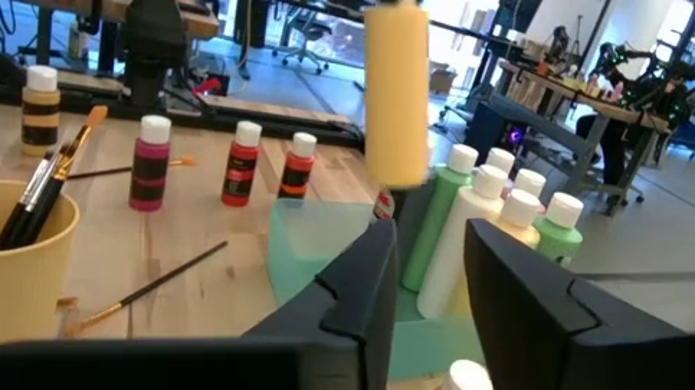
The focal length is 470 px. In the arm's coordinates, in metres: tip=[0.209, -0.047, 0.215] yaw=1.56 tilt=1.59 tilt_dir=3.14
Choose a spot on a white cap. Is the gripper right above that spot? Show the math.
White cap: pixel (466, 389)
Going straight down, the gripper lands: below the image
Error right in the image ≈ 0.067 m
Error up in the image ≈ 0.106 m
Image right, in the arm's axes = (cos(yaw), sin(yaw)) = (cos(1.56), sin(1.56)) = (0.011, 1.000)
Image up, in the arm's axes = (-sin(yaw), cos(yaw)) = (-1.000, 0.011)
Move = error right · image right + error up · image up = 0.067 · (0.011, 1.000) + 0.106 · (-1.000, 0.011) = (-0.105, 0.068) m
New position = tip + move = (0.209, -0.047) + (-0.105, 0.068) = (0.104, 0.021) m
Length of the move = √((-0.105)² + 0.068²) = 0.125 m
Lined up (within 0.02 m)? 0.125 ≥ 0.02, so no
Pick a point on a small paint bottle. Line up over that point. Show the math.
Small paint bottle: pixel (154, 147)
Going straight down, the gripper lands: below the image
Error right in the image ≈ -0.224 m
Error up in the image ≈ 0.350 m
Image right, in the arm's axes = (cos(yaw), sin(yaw)) = (cos(1.56), sin(1.56)) = (0.011, 1.000)
Image up, in the arm's axes = (-sin(yaw), cos(yaw)) = (-1.000, 0.011)
Move = error right · image right + error up · image up = -0.224 · (0.011, 1.000) + 0.350 · (-1.000, 0.011) = (-0.352, -0.220) m
New position = tip + move = (0.209, -0.047) + (-0.352, -0.220) = (-0.143, -0.267) m
Length of the move = √((-0.352)² + (-0.220)²) = 0.415 m
Lined up to begin with (within 0.02 m)? 0.415 ≥ 0.02, so no
